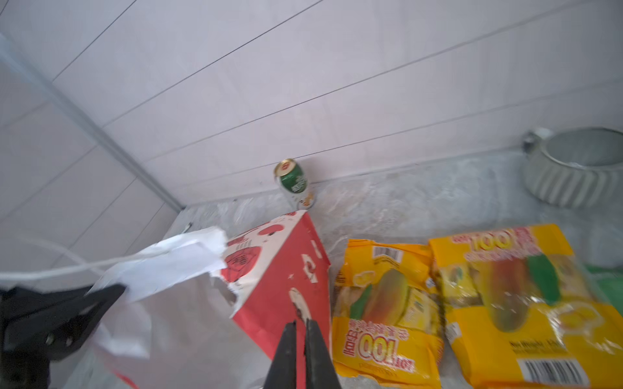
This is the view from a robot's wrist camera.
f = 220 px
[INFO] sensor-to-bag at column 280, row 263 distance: 23.5 centimeters
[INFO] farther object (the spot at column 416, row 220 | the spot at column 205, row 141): The spot at column 205, row 141
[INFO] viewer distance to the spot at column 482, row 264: 26.0 centimeters
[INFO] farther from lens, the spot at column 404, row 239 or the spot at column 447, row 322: The spot at column 404, row 239
